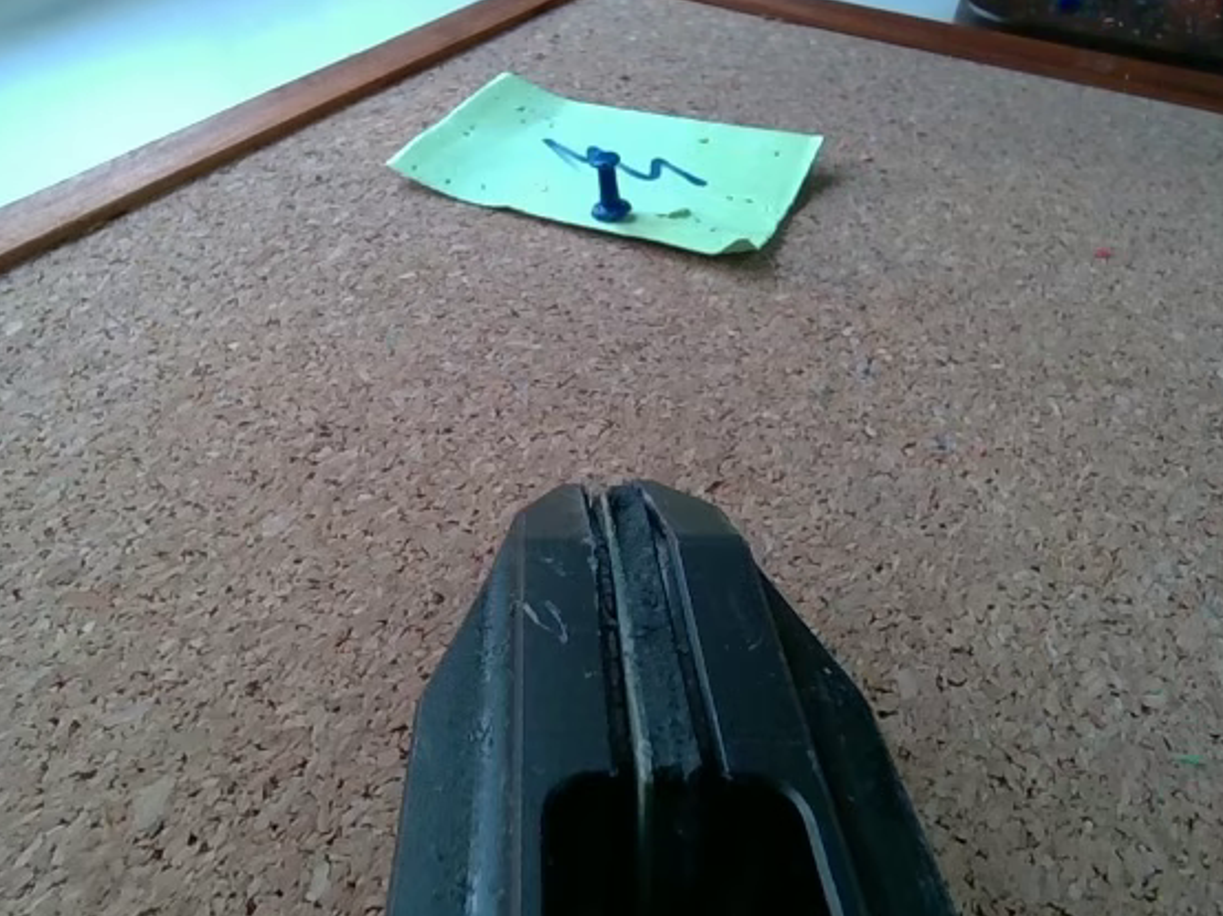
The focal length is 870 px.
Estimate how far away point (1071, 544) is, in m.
0.117
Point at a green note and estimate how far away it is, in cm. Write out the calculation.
Location: (486, 155)
Opposite edges: (432, 128), (791, 200)
Size in pixels = √((791 − 432)² + (200 − 128)²) = 366 px
True size ≈ 8.4 cm
Distance from the camera = focal length × true size / size in pixels = 870 × 8.4 / 366 = 20.0 cm
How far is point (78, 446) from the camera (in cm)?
13.2
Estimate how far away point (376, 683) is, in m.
0.103
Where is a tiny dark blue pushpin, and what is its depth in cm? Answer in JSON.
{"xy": [612, 208], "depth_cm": 17.8}
